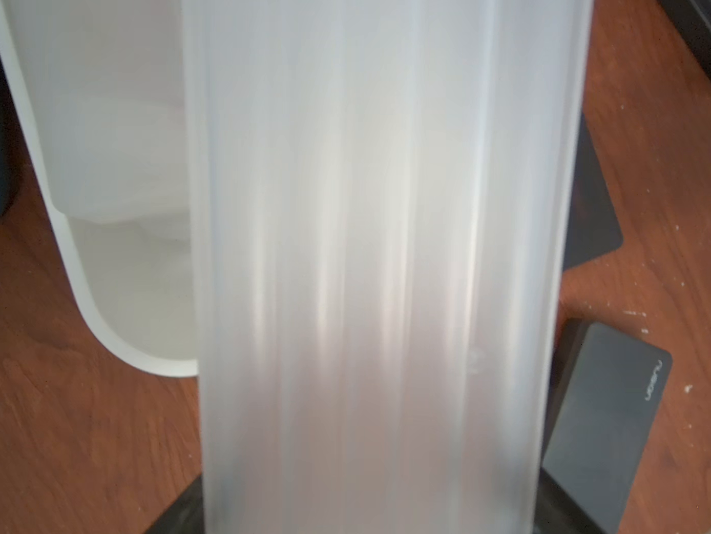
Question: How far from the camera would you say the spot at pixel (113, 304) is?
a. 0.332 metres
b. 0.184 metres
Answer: b

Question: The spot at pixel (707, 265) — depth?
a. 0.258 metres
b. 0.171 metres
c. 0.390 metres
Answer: a

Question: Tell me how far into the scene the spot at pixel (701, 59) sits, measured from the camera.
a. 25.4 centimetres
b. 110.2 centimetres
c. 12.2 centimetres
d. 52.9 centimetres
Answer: a

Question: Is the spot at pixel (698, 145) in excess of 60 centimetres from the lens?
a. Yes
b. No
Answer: b

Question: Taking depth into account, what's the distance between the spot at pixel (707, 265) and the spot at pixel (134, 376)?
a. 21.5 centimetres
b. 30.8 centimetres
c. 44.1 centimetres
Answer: c

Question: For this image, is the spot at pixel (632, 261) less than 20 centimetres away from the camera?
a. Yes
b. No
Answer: b

